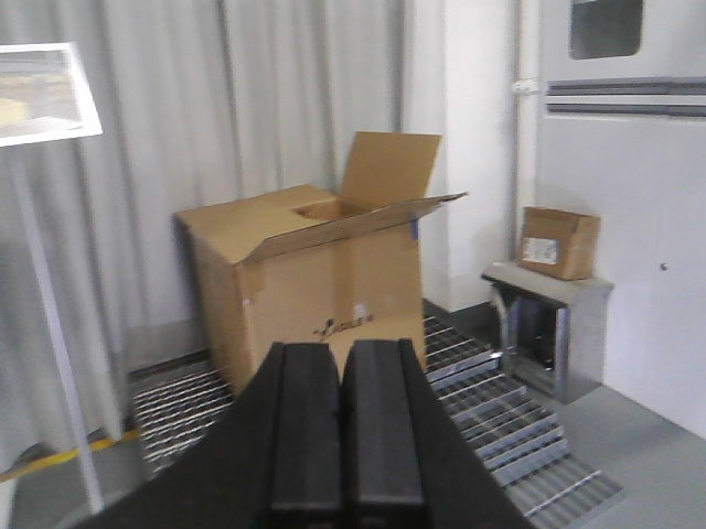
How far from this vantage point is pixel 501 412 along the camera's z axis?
1446 mm

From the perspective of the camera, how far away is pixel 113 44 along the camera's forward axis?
152.3 cm

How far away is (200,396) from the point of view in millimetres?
1515

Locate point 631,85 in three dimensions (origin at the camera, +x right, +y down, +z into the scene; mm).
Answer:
(775, -414, 1465)

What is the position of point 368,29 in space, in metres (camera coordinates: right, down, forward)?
(0.090, -0.680, 1.758)

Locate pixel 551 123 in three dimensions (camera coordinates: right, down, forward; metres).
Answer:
(0.669, -0.371, 1.745)

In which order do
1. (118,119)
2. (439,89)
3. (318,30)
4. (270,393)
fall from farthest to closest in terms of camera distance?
(439,89) > (318,30) > (118,119) > (270,393)

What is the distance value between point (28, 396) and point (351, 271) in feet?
3.419

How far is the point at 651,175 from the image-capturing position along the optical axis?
57.75 inches

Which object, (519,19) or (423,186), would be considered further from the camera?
(519,19)

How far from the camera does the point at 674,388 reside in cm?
153.6

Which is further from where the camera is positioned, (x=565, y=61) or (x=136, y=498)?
(x=565, y=61)

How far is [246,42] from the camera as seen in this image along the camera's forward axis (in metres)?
1.666

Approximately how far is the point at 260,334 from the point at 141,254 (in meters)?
0.674

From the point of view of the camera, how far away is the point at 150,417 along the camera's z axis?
1.446m

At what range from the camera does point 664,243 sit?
1.473 m

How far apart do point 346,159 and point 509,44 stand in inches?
27.28

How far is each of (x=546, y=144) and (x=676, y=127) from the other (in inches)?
17.48

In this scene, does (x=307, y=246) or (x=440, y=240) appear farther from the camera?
(x=440, y=240)

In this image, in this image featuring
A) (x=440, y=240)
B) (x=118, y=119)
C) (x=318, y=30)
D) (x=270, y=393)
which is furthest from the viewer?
(x=440, y=240)

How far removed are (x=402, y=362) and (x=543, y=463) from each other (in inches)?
58.51

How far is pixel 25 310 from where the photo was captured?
4.963 ft

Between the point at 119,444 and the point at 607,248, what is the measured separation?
5.167 feet
